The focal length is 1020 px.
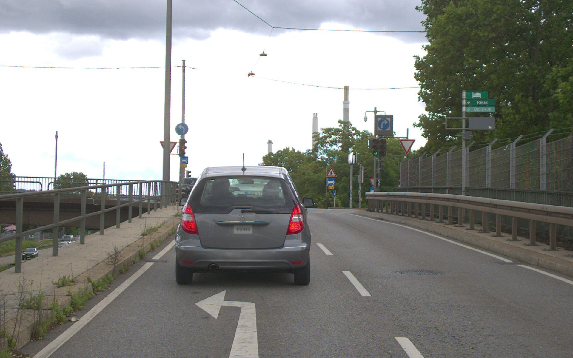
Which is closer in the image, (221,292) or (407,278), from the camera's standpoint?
(221,292)

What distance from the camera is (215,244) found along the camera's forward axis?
1253 centimetres

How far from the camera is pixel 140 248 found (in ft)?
57.4

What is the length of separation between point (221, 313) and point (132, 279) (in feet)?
11.6

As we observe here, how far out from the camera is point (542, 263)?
55.5 ft

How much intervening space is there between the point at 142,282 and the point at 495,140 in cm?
2018

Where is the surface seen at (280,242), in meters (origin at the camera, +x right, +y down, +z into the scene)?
(-0.06, 0.82, 12.55)

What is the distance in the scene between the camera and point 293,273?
12.9 meters

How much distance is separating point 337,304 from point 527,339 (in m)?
2.74

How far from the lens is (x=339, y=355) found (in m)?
8.44

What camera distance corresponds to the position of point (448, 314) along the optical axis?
11.0 m

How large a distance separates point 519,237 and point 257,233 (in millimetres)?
10767

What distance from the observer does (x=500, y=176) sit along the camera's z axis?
87.5 feet

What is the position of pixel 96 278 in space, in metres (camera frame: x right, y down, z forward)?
(-2.36, 1.28, 12.83)

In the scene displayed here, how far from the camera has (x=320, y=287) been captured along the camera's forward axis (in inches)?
521

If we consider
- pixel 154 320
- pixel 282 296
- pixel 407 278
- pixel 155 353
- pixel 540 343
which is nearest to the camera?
pixel 155 353

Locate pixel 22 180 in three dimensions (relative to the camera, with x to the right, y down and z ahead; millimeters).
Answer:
(-12889, 233, 50351)

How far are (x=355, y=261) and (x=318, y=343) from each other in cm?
837

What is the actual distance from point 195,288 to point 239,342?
388 centimetres

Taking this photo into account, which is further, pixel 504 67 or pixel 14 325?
pixel 504 67

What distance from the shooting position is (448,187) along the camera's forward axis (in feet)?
104

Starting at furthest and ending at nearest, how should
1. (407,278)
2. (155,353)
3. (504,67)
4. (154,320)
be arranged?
(504,67), (407,278), (154,320), (155,353)

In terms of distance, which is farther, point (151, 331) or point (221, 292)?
point (221, 292)
